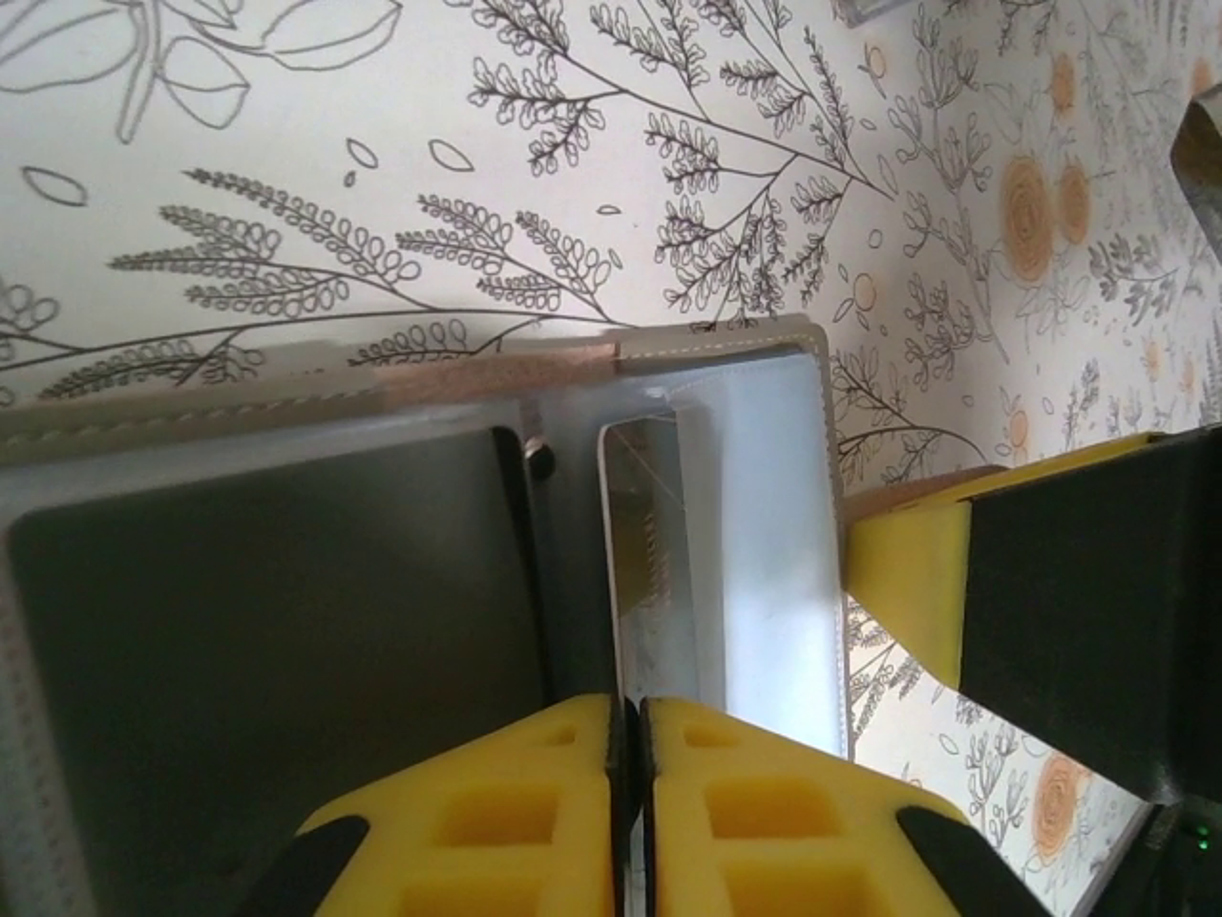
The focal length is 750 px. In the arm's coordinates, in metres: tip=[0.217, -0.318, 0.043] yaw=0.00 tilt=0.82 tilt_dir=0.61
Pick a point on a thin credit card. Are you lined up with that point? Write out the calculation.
Thin credit card: pixel (648, 554)
Where the gripper would land if lowered vertically: (525, 687)
Error right in the image ~ 0.024 m
Error up in the image ~ 0.018 m
Image right, in the arm's axes = (cos(yaw), sin(yaw)) = (cos(0.00), sin(0.00)) = (1.000, 0.000)
Image up, in the arm's axes = (-sin(yaw), cos(yaw)) = (0.000, 1.000)
Move = error right * image right + error up * image up = 0.024 * (1.000, 0.000) + 0.018 * (0.000, 1.000) = (0.024, 0.018) m
Target = tip + move = (0.217, -0.318) + (0.024, 0.018) = (0.241, -0.300) m
Length of the move = sqrt(0.024**2 + 0.018**2) = 0.030 m
Lined up (within 0.02 m)? 0.030 >= 0.02, so no
